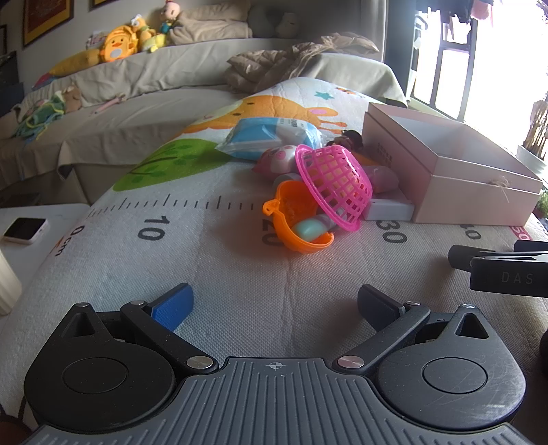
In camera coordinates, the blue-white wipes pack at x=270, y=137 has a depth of 0.271 m.
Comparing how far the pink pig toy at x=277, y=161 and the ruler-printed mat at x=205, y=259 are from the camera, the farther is the pink pig toy.
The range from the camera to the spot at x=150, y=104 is 0.933 m.
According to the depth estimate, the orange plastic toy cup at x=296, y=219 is 0.177 m from the camera.
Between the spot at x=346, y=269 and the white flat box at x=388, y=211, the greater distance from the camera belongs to the white flat box at x=388, y=211.
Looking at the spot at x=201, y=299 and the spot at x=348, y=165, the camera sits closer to the spot at x=201, y=299.
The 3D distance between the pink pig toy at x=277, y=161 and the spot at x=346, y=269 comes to 0.121 m.
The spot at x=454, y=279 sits 0.163 m from the camera.
